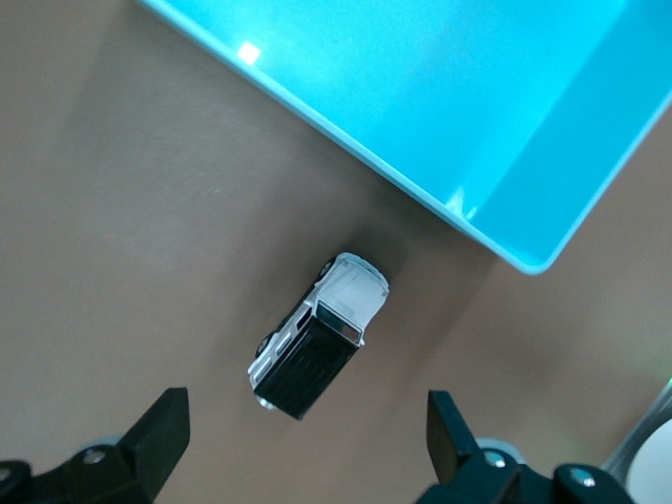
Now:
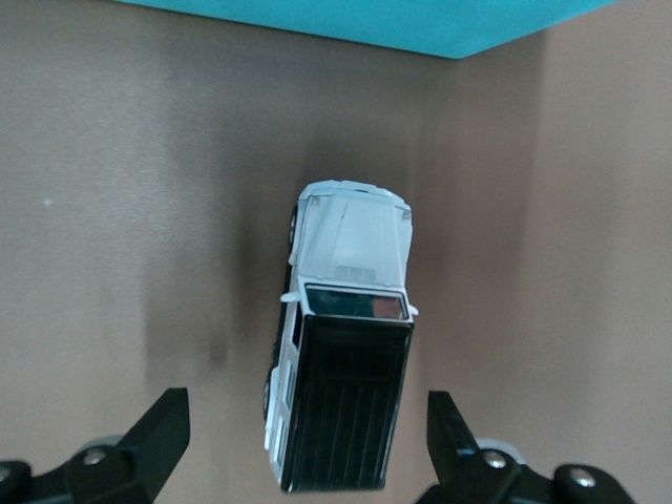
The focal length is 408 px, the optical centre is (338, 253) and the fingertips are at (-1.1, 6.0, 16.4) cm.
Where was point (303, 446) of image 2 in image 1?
[277, 376]
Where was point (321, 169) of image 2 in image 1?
[357, 246]
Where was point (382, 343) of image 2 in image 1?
[340, 349]
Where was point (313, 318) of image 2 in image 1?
[314, 319]
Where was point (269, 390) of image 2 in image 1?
[268, 342]
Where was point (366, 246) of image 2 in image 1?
[357, 298]
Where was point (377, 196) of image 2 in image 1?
[375, 277]
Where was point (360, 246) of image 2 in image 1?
[354, 297]
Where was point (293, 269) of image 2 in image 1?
[315, 289]
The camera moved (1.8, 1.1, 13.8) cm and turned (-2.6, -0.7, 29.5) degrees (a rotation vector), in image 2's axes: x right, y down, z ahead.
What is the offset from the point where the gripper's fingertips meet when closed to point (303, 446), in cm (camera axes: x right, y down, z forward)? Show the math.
In image 1: (277, 376)
Lens distortion: small
Without the rotation = (277, 376) rotated by (2.6, 0.7, -29.5) degrees = (345, 369)
Shift in y = 369 - 446 = -77 px
Pixels from centre = 369 - 253 = 116 px
Depth = (focal length * move down - pixels from centre * move ahead) / shift = (408 * 1.1 - 116 * 13.8) / (-77) = (448.8 - 1600.8) / (-77) = -1152 / (-77) = 15.0 cm
Right of the camera = (x - centre x) * depth / focal length = (303 - 338) * 15.0 / 408 = -1.3 cm
Down from the camera = (y - centre y) * depth / focal length = (446 - 253) * 15.0 / 408 = 7.1 cm
Offset = (right, down, depth) - fingertips = (-1.3, 7.1, 15.0) - (-1.1, 6.0, 16.4) = (-0.2, 1.1, -1.4) cm
Between the fingers? yes
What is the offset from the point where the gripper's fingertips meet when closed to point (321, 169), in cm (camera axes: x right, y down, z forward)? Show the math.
In image 1: (357, 246)
Lens distortion: small
Without the rotation = (357, 246) rotated by (2.6, 0.7, -29.5) degrees = (351, 219)
Shift in y = 219 - 169 = 50 px
Pixels from centre = 219 - 253 = -34 px
Depth = (focal length * move down - pixels from centre * move ahead) / shift = (408 * 1.1 - (-34) * 13.8) / 50 = (448.8 - (-469.2)) / 50 = 918 / 50 = 18.4 cm
Right of the camera = (x - centre x) * depth / focal length = (321 - 338) * 18.4 / 408 = -0.8 cm
Down from the camera = (y - centre y) * depth / focal length = (169 - 253) * 18.4 / 408 = -3.8 cm
Offset = (right, down, depth) - fingertips = (-0.8, -3.8, 18.4) - (-1.1, 6.0, 16.4) = (0.3, -9.8, 2.0) cm
Between the fingers? no
